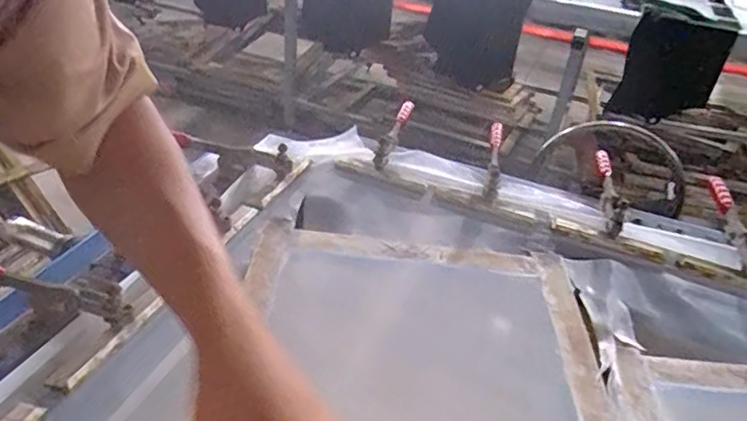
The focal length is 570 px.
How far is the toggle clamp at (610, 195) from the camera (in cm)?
83.3
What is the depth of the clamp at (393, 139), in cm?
91.0
